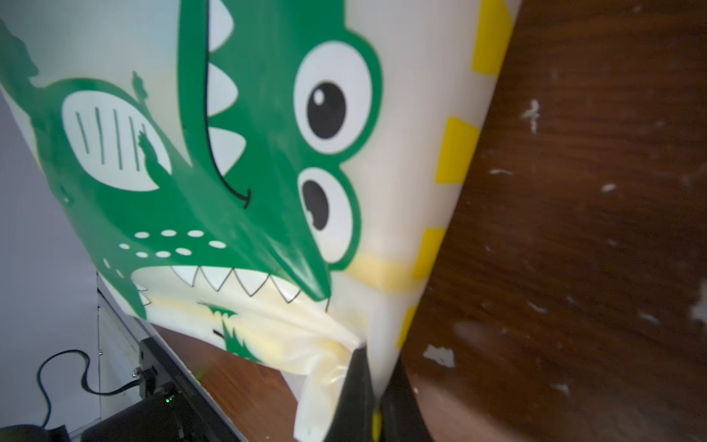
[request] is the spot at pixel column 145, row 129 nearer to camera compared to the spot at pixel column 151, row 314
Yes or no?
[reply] yes
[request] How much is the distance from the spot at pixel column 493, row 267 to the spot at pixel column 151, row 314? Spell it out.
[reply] twenty centimetres
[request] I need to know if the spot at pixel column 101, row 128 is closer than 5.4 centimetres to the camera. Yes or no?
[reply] no
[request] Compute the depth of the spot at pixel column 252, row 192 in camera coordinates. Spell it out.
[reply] nine centimetres
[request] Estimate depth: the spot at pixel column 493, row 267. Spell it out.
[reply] ten centimetres
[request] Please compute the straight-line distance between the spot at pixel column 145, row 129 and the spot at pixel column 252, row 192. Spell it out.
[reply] six centimetres
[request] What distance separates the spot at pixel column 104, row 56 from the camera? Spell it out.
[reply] ten centimetres
